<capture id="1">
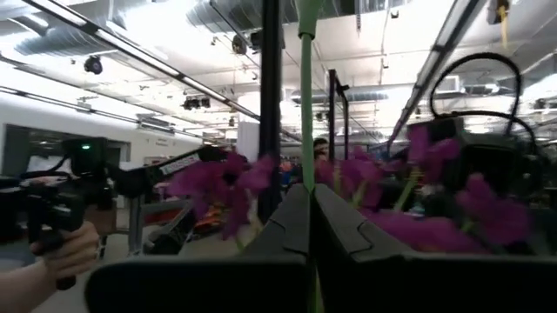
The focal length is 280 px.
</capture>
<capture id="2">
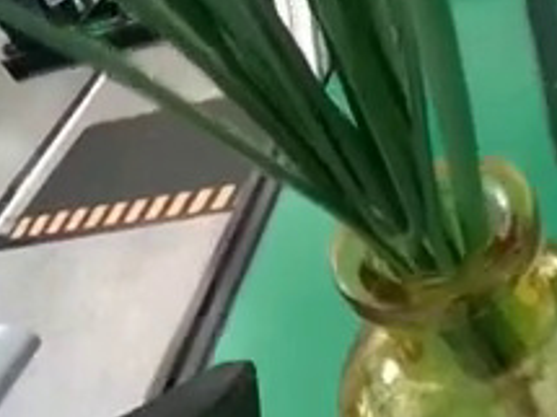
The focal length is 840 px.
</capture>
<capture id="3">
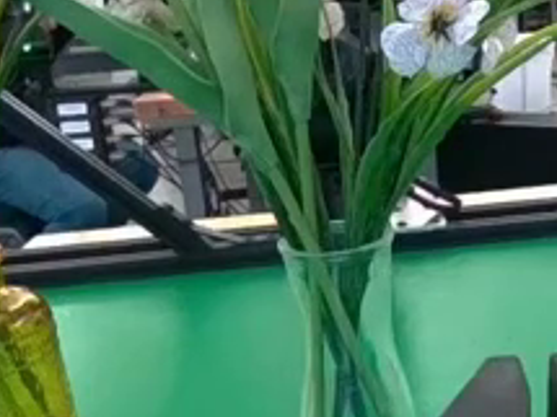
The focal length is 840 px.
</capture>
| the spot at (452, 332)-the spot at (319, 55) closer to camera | spot at (319, 55) |
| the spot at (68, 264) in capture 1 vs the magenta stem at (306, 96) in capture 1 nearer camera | magenta stem at (306, 96) in capture 1 |
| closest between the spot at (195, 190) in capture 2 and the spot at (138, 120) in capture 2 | spot at (195, 190) in capture 2 |
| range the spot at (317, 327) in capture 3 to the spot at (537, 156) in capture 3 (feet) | 8.7 |
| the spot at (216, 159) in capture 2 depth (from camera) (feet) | 7.2 |
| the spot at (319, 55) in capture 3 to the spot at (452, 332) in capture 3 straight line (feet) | 1.1 |
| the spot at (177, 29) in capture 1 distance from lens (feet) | 9.9 |
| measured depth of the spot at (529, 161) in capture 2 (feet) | 1.2 |
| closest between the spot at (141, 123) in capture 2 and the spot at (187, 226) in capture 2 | spot at (187, 226) in capture 2 |
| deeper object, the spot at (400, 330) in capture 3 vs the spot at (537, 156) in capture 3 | spot at (537, 156) in capture 3 |
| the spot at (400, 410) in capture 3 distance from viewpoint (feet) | 1.2 |
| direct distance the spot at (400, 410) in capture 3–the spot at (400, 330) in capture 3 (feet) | 0.8 |
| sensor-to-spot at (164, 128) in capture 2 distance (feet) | 8.1 |
